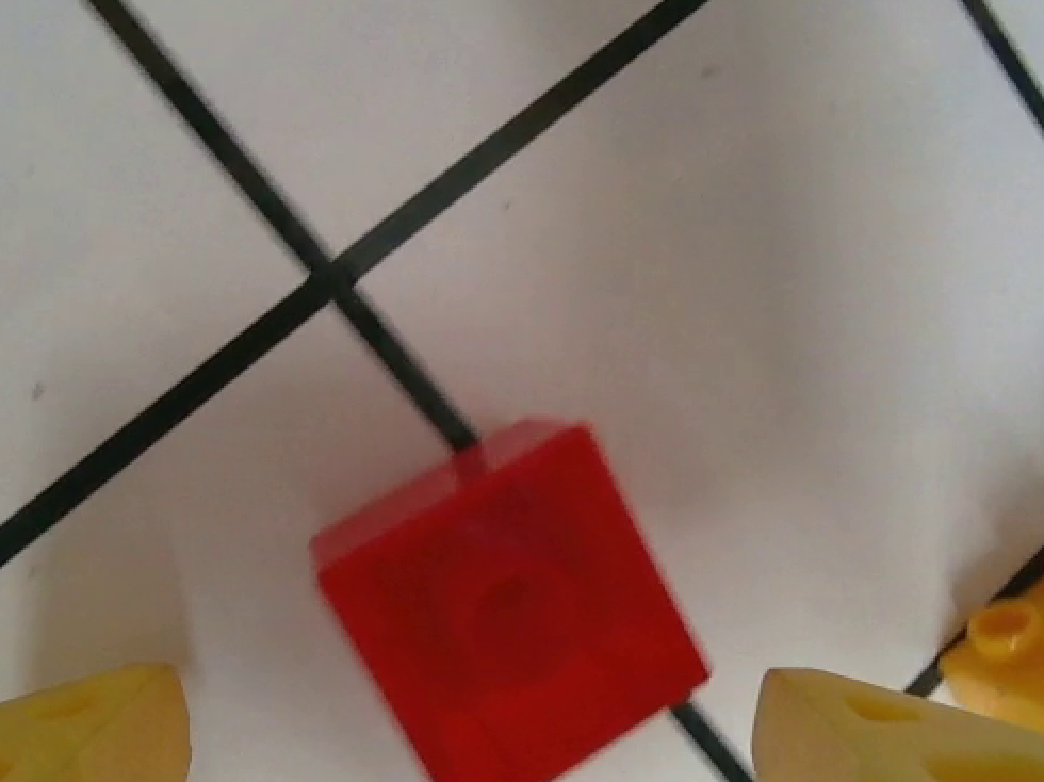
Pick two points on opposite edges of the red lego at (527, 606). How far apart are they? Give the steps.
Physical size ≈ 3.2 cm
Edge pixels: (382, 690), (641, 541)
Apparent size = sqrt((641 - 382)^2 + (690 - 541)^2) = 299 px
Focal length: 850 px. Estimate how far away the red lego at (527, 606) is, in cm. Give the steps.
Depth = focal length * physical size / apparent size = 850 * 3.2 / 299 = 9.1 cm
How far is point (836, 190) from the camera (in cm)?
11.9
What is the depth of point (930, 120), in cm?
12.2
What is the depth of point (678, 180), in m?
0.114
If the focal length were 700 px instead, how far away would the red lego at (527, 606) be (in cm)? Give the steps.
Depth = focal length * physical size / apparent size = 700 * 3.2 / 299 = 7.5 cm
